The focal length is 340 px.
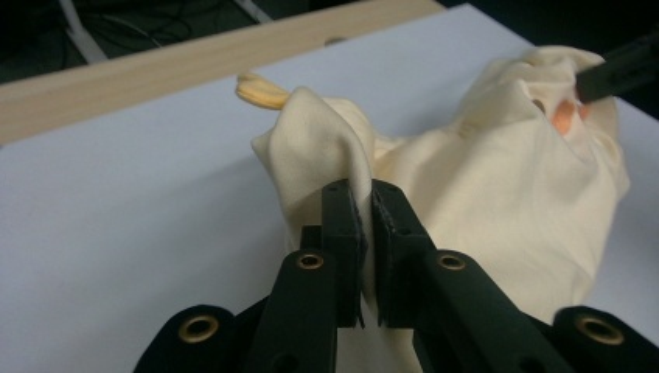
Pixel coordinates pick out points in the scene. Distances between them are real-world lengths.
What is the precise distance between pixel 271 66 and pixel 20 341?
0.286 meters

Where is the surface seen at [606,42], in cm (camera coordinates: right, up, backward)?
(43.3, 22.5, -52.3)

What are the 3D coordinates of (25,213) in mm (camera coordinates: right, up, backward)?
(-192, -17, -212)

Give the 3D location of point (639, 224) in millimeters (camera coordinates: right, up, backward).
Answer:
(284, -35, -307)

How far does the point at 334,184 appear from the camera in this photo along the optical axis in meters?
0.106

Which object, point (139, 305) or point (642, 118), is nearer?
point (139, 305)

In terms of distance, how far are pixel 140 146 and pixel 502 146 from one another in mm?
248

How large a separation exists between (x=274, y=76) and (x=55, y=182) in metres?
0.202

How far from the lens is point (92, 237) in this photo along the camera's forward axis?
0.692 feet

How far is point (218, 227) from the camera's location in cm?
23.0

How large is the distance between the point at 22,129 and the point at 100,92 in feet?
0.221

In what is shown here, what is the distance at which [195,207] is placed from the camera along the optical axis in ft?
0.775

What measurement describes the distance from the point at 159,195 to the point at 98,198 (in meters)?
0.038

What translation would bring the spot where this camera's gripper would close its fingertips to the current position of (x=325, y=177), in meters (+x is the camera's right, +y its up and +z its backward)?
(-0.011, 0.011, -0.004)

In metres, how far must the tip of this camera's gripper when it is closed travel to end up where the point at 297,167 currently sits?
0.025

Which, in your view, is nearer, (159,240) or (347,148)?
(347,148)

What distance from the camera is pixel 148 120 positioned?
275 mm

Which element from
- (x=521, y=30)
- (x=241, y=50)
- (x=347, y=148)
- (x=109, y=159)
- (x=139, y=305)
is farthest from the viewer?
(x=521, y=30)

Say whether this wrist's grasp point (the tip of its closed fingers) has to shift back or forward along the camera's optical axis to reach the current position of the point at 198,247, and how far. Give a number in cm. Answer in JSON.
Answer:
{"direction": "forward", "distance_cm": 10.6}

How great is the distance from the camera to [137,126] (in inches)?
10.58

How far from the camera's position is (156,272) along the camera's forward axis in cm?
20.5

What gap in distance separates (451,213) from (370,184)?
5.3 cm

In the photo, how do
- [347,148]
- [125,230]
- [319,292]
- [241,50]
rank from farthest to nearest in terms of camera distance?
1. [241,50]
2. [125,230]
3. [347,148]
4. [319,292]

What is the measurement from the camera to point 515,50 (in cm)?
46.4

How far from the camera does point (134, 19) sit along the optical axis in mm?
1461

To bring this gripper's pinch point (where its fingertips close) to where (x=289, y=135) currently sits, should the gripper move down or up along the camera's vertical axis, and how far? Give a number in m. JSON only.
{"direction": "up", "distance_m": 0.025}

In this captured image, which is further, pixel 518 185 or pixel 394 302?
pixel 518 185
